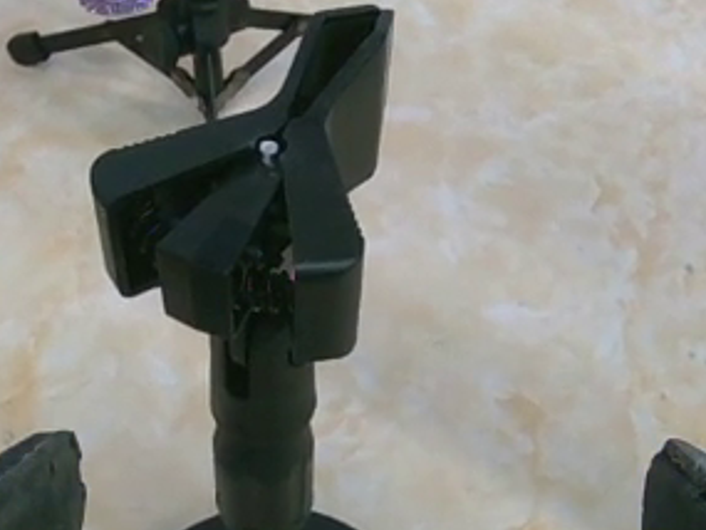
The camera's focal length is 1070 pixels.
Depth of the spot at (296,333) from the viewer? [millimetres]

186 mm

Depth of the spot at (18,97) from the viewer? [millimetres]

550 mm

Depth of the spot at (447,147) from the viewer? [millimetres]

539 mm

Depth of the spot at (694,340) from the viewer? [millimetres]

463 mm

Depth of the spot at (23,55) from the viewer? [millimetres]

560 mm

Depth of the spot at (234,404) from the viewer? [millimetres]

230 mm

